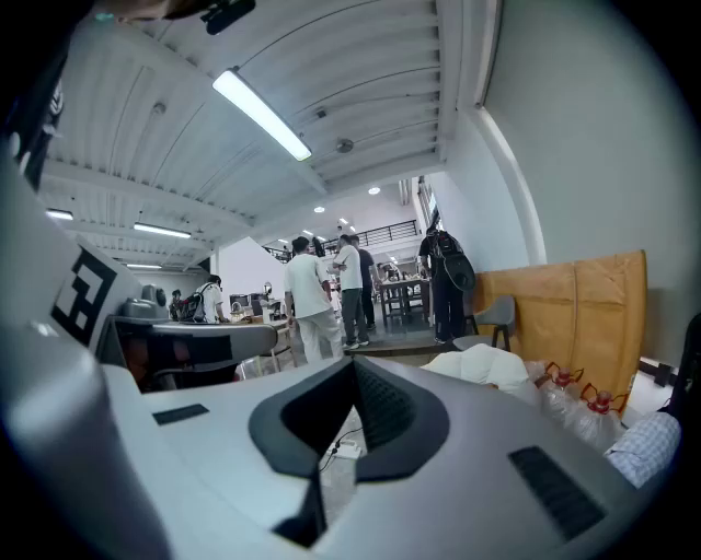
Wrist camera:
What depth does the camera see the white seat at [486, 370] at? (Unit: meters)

0.72

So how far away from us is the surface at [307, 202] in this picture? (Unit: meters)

2.75

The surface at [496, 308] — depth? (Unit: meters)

1.19

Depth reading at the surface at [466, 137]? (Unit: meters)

1.22

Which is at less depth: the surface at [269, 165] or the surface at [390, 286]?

surface at [269, 165]

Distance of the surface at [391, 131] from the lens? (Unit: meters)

1.67

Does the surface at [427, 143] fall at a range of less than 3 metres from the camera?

yes

